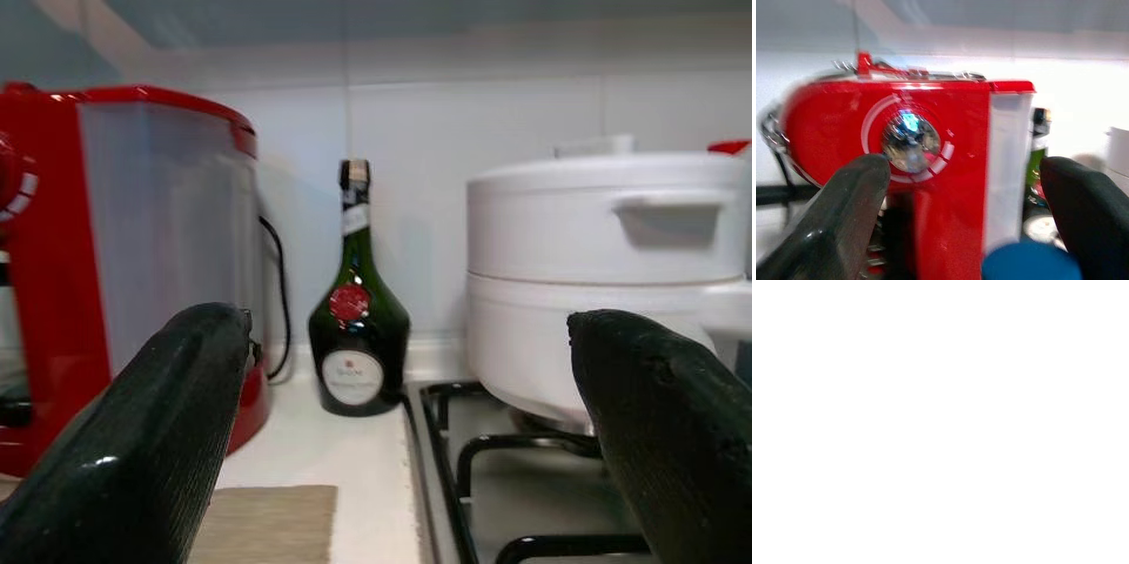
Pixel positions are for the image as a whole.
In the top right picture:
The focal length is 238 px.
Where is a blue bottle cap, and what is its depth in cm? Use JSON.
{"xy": [1030, 259], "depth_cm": 7.8}
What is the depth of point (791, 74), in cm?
35.8
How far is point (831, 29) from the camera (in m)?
0.366
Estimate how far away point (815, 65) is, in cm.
36.7
